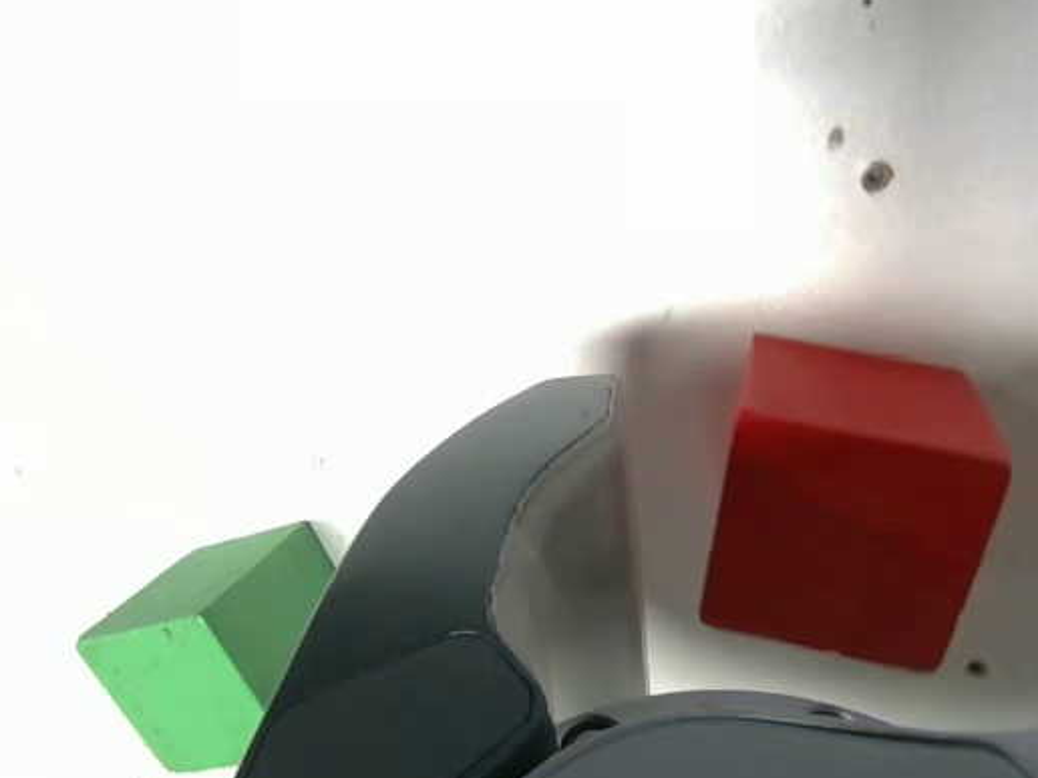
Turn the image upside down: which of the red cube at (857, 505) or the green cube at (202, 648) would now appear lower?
the red cube

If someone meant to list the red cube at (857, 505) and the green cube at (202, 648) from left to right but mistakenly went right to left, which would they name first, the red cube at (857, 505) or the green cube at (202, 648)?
the red cube

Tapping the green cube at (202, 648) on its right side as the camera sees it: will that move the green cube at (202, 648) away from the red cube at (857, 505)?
yes

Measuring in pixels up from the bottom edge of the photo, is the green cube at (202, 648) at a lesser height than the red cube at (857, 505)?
yes

